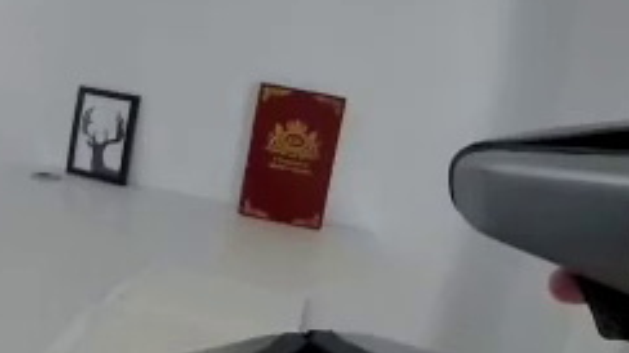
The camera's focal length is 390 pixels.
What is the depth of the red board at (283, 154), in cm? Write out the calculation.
Physical size ≈ 17.3 cm
Edge pixels: (248, 148), (334, 164)
Size in pixels = sqrt((334 - 248)^2 + (164 - 148)^2) = 87 px
Depth = focal length * physical size / size in pixels = 390 * 17.3 / 87 = 77.6 cm
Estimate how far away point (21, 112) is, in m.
0.831
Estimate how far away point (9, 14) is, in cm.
81.5
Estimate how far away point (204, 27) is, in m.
0.794
